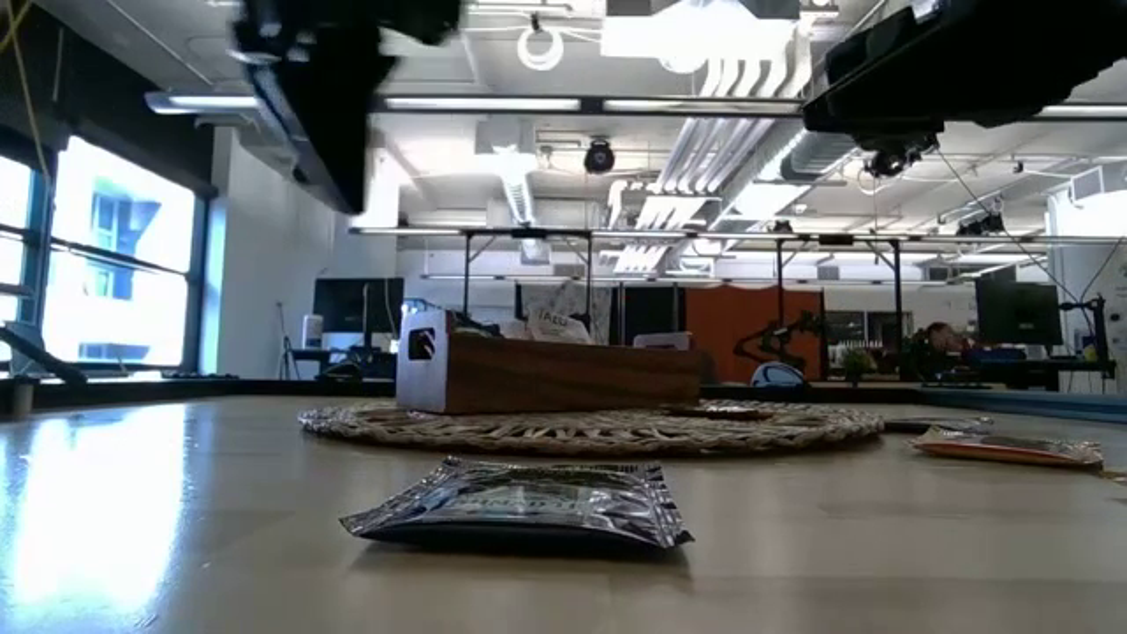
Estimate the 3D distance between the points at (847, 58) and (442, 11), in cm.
22.9
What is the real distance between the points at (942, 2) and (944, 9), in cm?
0.3
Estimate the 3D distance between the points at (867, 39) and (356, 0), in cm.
25.5
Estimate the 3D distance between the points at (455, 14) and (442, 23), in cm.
2.0
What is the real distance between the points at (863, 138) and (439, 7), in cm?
24.9
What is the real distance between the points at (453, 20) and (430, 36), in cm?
4.4
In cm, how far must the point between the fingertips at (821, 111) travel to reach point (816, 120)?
0.9
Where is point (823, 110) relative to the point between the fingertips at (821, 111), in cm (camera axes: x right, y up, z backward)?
0.5, 0.4, -0.9
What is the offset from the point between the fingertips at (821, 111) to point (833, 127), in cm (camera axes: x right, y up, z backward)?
1.0, -0.3, -1.0
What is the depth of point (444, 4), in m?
0.289
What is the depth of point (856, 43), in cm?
30.6
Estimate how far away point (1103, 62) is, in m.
0.212
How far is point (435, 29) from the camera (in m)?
0.319
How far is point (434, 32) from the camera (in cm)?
32.5
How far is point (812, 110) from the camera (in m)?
0.250
